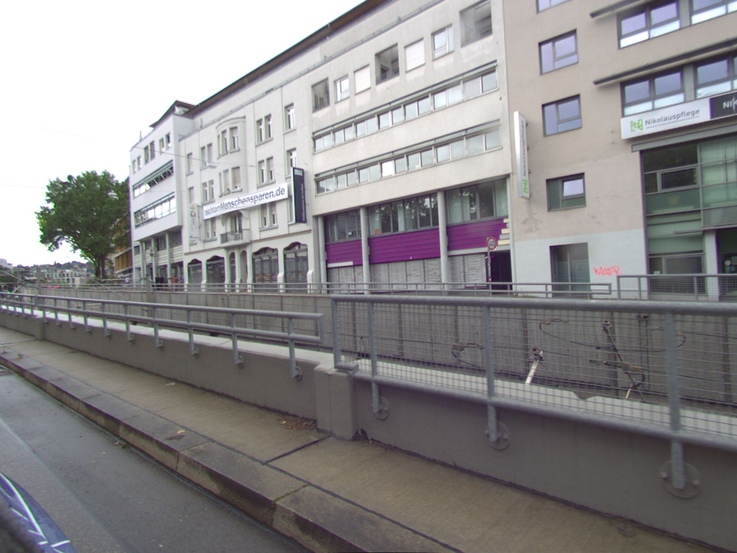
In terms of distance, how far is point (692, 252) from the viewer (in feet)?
61.2

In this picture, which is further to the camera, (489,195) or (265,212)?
(265,212)

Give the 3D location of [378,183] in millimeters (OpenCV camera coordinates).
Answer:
(679, -5824, 29665)

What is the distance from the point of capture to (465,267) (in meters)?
26.5

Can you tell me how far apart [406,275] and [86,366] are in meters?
23.0

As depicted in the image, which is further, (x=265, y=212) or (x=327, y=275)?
(x=265, y=212)

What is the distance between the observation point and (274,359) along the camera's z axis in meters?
18.5

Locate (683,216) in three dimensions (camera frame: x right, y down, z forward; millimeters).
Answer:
(13358, -2455, 18928)

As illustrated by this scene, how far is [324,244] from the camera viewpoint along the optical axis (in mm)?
34359

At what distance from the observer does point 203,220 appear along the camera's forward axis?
4465 centimetres

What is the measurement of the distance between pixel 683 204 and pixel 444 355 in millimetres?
13741

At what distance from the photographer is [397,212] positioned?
33978mm

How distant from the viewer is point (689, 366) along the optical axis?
8741mm

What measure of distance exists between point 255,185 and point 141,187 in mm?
25409

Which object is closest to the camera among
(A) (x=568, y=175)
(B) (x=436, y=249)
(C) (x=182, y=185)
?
(A) (x=568, y=175)

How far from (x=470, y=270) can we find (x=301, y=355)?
12.8m

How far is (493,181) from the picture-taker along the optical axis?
24.9 m

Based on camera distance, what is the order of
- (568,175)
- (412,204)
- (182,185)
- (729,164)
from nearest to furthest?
1. (729,164)
2. (568,175)
3. (412,204)
4. (182,185)

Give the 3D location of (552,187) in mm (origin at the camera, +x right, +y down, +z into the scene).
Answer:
(9096, -4259, 22247)

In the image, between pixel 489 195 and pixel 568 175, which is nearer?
pixel 568 175

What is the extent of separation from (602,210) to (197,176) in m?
37.9

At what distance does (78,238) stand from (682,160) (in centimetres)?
7608

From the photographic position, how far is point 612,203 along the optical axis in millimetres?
20327
